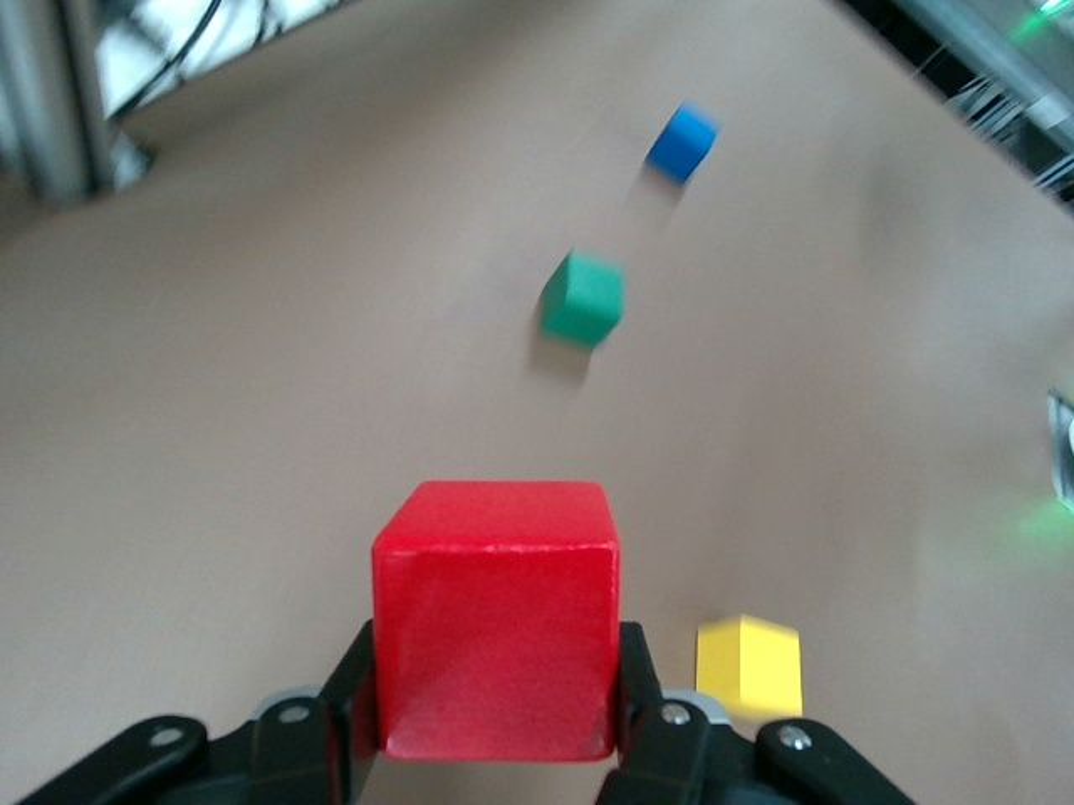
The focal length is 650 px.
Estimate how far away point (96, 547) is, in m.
0.331
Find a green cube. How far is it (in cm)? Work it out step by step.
Position in the image: (583, 292)
Edges: (570, 339), (597, 258)
Size in pixels = √((597 - 570)² + (339 - 258)²) = 85 px
Actual size ≈ 6.7 cm
Depth = focal length × actual size / size in pixels = 650 × 6.7 / 85 = 51.2 cm
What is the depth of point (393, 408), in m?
0.437
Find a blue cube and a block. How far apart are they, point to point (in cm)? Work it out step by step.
Blue cube: at (688, 138), depth ≈ 66.8 cm
Block: at (494, 571), depth ≈ 13.0 cm
Offset in the image plane ≈ 35.1 cm
Depth offset = 66.8 - 13.0 = 53.8 cm
Total distance = √(offset in the image plane² + depth offset²) = √(35.1² + 53.8²) = 64.2 cm
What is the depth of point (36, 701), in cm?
29.5
